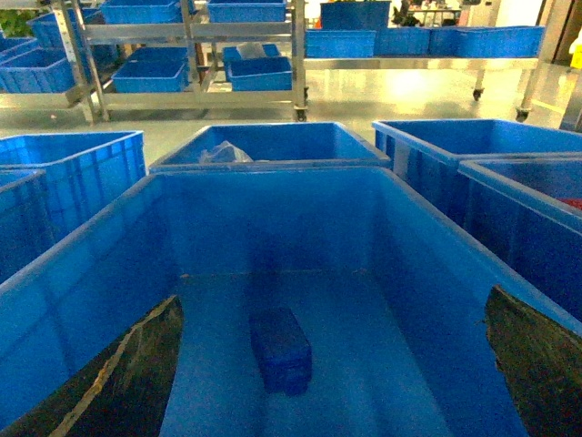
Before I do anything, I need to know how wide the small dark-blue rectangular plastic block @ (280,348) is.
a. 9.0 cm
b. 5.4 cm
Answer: b
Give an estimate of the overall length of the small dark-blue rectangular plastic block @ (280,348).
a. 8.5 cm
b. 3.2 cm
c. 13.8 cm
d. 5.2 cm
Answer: a
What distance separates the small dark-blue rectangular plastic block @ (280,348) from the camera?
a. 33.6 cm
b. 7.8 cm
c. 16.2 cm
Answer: a
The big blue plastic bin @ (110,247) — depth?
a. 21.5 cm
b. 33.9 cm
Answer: b
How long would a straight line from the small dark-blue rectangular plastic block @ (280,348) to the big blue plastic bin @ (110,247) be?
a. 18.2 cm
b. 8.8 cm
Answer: a
